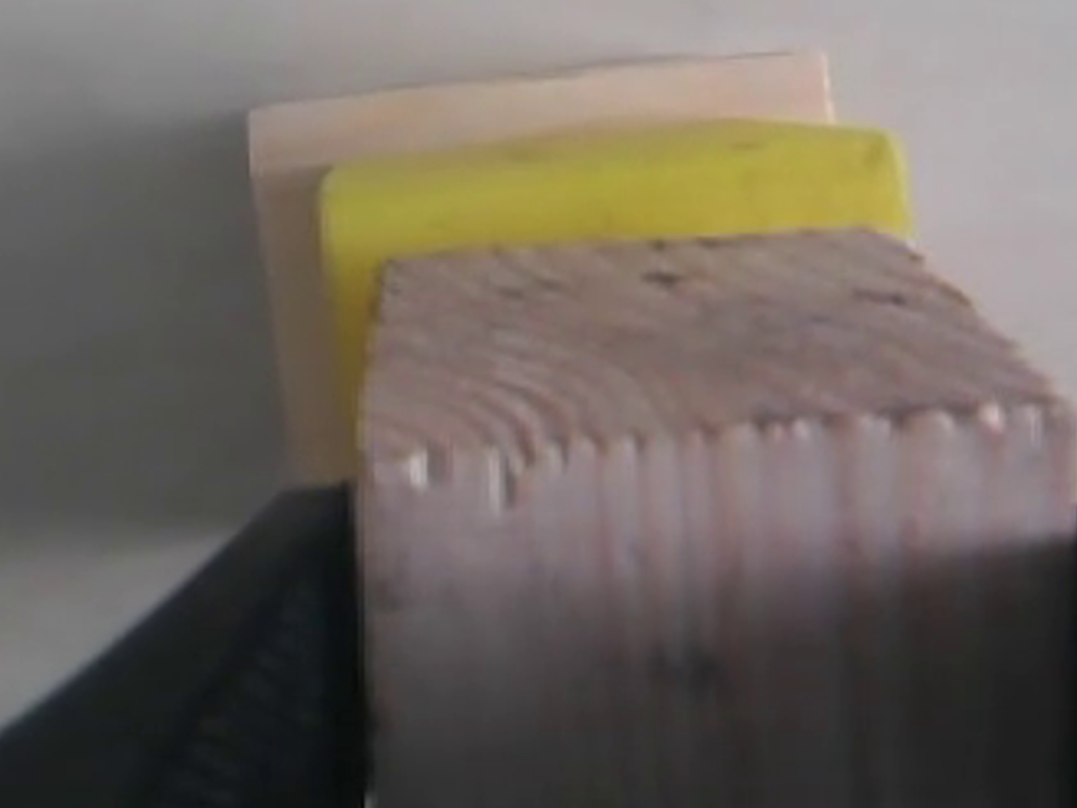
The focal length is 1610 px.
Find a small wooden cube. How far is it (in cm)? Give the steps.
Pixel: (717, 507)
Endpoints: (369, 640), (1068, 640)
Apparent size = 1068 - 369 = 699 px
True size ≈ 4.6 cm
Distance from the camera = focal length × true size / apparent size = 1610 × 4.6 / 699 = 10.6 cm
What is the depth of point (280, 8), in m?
0.287
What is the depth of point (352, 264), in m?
0.156
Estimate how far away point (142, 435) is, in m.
0.287
